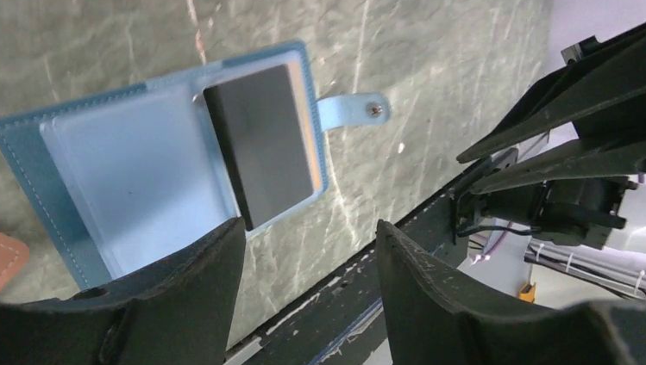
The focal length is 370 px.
estimated depth of the spot at (362, 224) (mm) = 320
the spot at (429, 307) range from camera (mm) = 74
the spot at (138, 179) camera distance (mm) = 171
the spot at (578, 46) camera distance (mm) = 211
depth to the spot at (228, 270) (mm) = 121
the spot at (163, 64) depth (mm) = 175
the spot at (475, 289) depth value (mm) = 79
